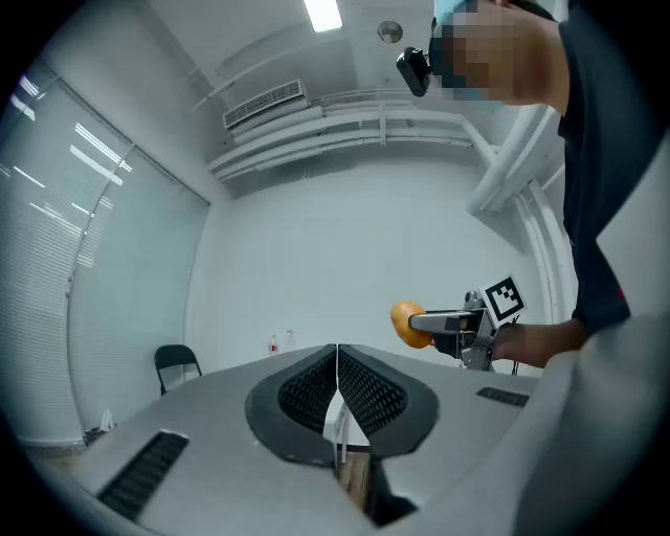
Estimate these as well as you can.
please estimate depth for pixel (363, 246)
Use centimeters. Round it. 133 centimeters.
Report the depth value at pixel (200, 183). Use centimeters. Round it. 143 centimeters.
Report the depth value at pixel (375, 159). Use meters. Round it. 1.61 meters.
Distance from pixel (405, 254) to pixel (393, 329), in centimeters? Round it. 60 centimeters.
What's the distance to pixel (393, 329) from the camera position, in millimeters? 1089 millimeters.
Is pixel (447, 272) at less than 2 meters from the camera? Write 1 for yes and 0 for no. 1
